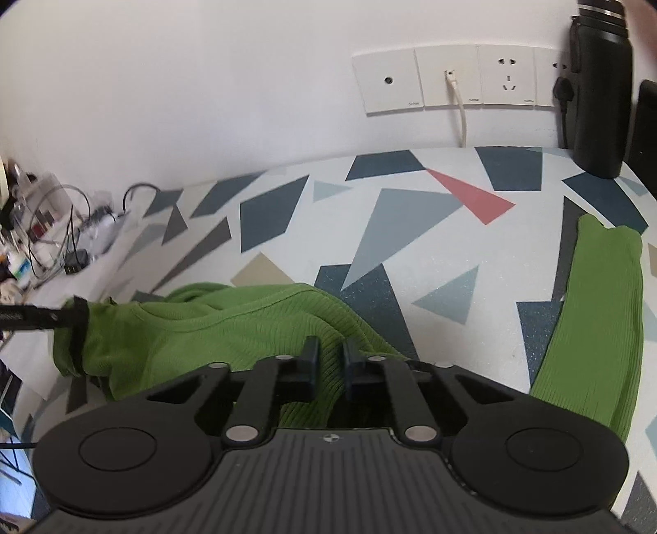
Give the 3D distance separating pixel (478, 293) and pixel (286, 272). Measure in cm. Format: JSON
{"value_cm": 18.2}
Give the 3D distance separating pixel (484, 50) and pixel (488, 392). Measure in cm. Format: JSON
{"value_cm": 41.2}
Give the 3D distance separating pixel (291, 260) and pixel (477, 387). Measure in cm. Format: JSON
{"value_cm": 25.8}
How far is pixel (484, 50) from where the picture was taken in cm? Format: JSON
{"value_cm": 27.7}
